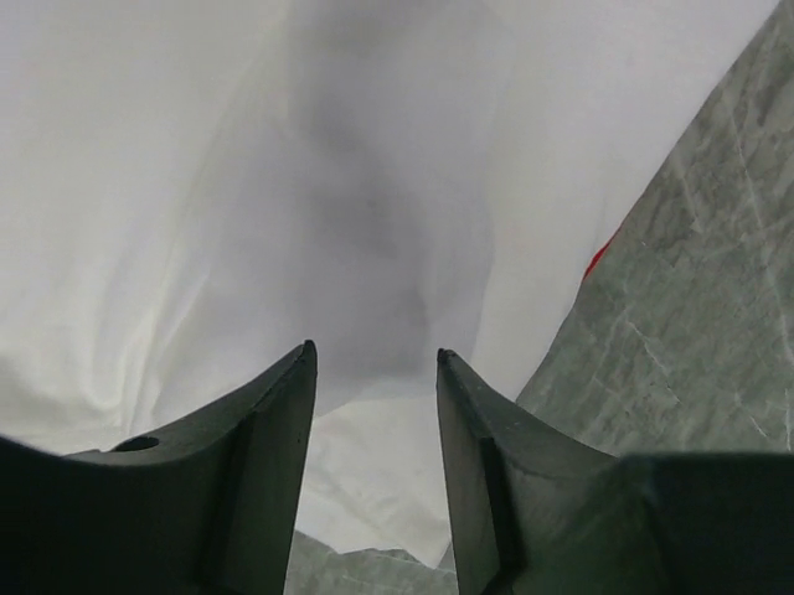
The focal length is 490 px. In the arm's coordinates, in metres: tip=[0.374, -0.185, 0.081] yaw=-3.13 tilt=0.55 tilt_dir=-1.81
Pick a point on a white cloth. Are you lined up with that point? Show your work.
White cloth: pixel (241, 179)
Going straight down, the gripper lands at: (360, 287)
Gap right in the picture ≈ -0.045 m
Gap up in the picture ≈ 0.048 m
Picture right, in the arm's axes = (cos(yaw), sin(yaw)) = (cos(-3.13), sin(-3.13)) = (-1.000, -0.012)
Picture up, in the arm's axes = (-sin(yaw), cos(yaw)) = (0.012, -1.000)
Move = gap right × picture right + gap up × picture up = -0.045 × (-1.000, -0.012) + 0.048 × (0.012, -1.000) = (0.046, -0.047) m
Goal = tip + move = (0.374, -0.185) + (0.046, -0.047) = (0.420, -0.232) m
Distance to move = √(0.046² + (-0.047)²) = 0.066 m
Lined up (within 0.02 m)? 0.066 ≥ 0.02, so no
